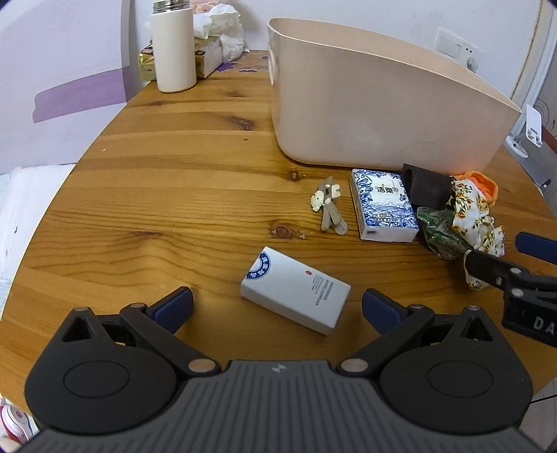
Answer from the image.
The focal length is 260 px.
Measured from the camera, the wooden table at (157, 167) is 22.6cm away.
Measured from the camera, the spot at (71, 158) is 57.9cm away.
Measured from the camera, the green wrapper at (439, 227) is 16.9cm away.
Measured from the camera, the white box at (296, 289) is 14.6cm away.
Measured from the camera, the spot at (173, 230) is 18.3cm away.
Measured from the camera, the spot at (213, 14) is 35.2cm away.
